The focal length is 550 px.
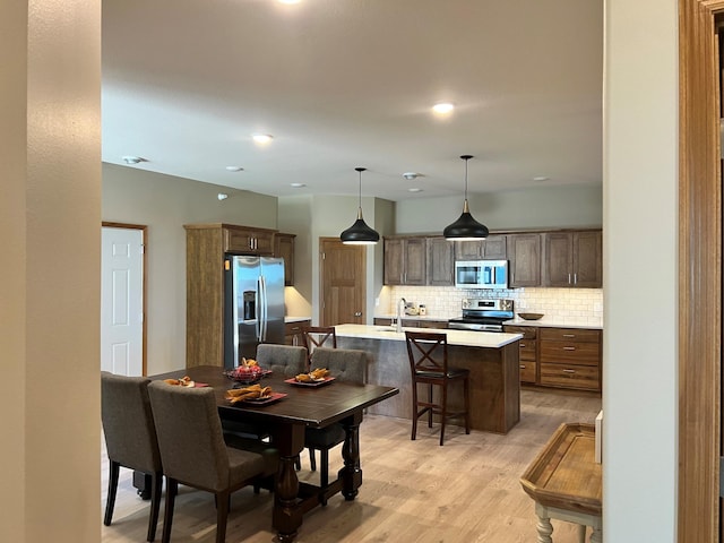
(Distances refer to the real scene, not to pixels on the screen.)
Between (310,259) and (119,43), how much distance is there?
562 cm

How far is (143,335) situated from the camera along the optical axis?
6285mm

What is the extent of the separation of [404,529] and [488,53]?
107 inches

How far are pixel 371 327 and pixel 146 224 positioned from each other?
284cm

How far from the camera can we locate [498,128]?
4.41m

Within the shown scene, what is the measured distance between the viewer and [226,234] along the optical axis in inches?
259

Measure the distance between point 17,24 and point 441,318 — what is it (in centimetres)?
733

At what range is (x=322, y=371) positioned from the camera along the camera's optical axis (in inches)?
150

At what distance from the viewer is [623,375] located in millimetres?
1296

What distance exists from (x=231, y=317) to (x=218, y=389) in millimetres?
3137

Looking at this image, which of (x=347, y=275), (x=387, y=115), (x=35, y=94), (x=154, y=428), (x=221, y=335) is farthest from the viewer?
(x=347, y=275)

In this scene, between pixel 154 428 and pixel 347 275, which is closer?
pixel 154 428

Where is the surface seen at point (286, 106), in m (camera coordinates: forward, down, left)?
(3.88, -1.16, 0.53)

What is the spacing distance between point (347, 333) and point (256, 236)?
2061 mm

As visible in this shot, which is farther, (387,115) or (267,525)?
(387,115)

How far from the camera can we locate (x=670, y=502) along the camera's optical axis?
4.14 ft

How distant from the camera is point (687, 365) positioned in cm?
124

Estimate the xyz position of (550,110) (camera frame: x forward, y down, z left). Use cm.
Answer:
(392, -114, -134)

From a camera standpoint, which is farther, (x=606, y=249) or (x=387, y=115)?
(x=387, y=115)

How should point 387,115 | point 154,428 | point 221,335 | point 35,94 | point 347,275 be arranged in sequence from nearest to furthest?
1. point 35,94
2. point 154,428
3. point 387,115
4. point 221,335
5. point 347,275

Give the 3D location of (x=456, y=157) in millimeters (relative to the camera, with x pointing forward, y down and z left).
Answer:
(5531, -1138, -946)

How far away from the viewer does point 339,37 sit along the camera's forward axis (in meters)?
2.73

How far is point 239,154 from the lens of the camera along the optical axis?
5422 millimetres
